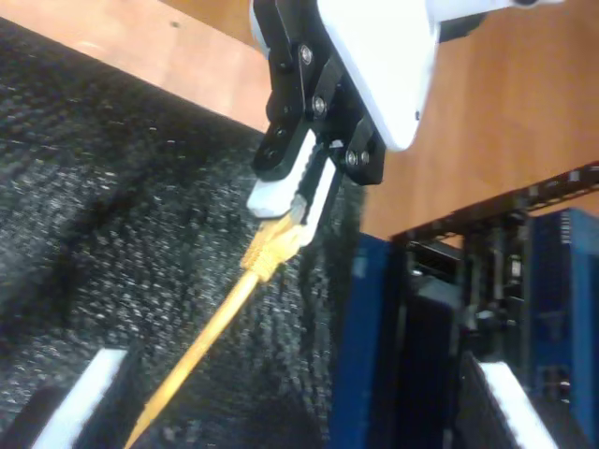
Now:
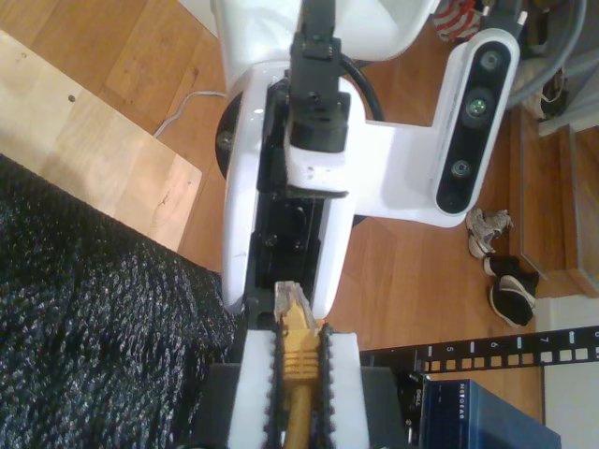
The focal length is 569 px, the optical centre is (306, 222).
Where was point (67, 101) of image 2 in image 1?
[172, 27]
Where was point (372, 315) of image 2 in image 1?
hidden
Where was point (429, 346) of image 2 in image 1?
[532, 187]
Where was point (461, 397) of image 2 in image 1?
[565, 223]
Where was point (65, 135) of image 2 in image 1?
[175, 56]
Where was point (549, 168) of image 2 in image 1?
out of view
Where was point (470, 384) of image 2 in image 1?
[573, 211]
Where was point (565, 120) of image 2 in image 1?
out of view
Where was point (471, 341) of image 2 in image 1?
[573, 172]
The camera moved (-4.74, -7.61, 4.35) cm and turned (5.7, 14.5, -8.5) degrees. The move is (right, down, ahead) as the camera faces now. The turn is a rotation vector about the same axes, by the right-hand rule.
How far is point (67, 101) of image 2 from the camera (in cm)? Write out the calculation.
Match in image 1: (172, 27)
Lens distortion: small
Without the rotation = (172, 27) rotated by (-5.7, -14.5, 8.5) degrees = (44, 44)
Disparity in y = 44 - 101 = -57 px
Pixels from centre = 44 - 222 = -178 px
Depth = (focal length × move down - pixels from centre × move ahead) / disparity = (569 × (-7.61) - (-178) × 4.35) / (-57) = (-4330.09 - (-774.3)) / (-57) = -3555.79 / (-57) = 62.4 cm
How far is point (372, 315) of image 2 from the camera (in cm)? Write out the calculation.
Match in image 1: hidden, so can't triangulate
Depth ≈ 217.8 cm
